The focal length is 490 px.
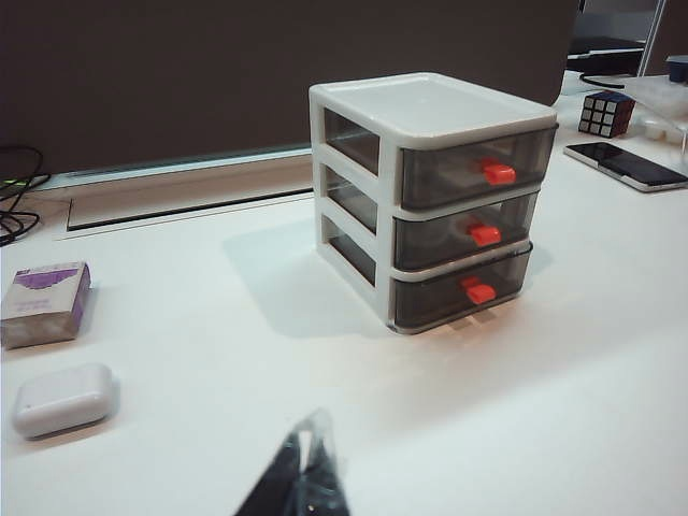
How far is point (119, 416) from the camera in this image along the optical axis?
0.32 m

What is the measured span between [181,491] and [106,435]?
0.07 m

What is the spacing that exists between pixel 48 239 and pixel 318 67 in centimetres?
39.6

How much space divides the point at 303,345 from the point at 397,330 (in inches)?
2.95

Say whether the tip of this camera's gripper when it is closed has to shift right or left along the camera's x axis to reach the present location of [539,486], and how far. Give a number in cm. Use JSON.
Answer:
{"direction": "right", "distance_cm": 11.4}

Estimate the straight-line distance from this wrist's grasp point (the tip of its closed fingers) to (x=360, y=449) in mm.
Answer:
215

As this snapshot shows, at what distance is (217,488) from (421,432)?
125 millimetres

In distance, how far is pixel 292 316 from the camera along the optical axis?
409 mm

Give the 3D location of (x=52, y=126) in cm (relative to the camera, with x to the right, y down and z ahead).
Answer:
(-36.4, -16.1, 59.3)

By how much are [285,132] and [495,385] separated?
48.9 centimetres

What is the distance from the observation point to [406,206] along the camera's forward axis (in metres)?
0.34

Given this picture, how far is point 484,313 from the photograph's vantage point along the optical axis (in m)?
0.41

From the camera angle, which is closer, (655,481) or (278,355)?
(655,481)

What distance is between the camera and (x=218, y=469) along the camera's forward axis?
0.28 m

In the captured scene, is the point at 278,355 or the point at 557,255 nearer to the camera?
the point at 278,355

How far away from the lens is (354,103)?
0.37 metres

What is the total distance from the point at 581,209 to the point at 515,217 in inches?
10.16

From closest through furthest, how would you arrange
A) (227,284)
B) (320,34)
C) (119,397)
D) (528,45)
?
(119,397)
(227,284)
(320,34)
(528,45)

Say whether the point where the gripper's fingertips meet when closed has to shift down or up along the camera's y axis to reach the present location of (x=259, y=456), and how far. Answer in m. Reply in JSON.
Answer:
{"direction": "down", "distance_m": 0.079}

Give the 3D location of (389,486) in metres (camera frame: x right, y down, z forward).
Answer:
(0.020, 0.127, 0.274)

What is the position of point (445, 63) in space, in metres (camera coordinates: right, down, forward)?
(0.139, -0.294, 0.736)

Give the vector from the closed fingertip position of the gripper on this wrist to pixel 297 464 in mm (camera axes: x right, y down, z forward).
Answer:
(-23, 82, 191)

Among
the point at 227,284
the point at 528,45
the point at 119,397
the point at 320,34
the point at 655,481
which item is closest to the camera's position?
the point at 655,481

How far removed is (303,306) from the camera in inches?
16.58

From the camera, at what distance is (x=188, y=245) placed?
512 millimetres

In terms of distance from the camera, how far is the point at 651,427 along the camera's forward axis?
31.0 centimetres

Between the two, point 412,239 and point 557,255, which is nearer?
point 412,239
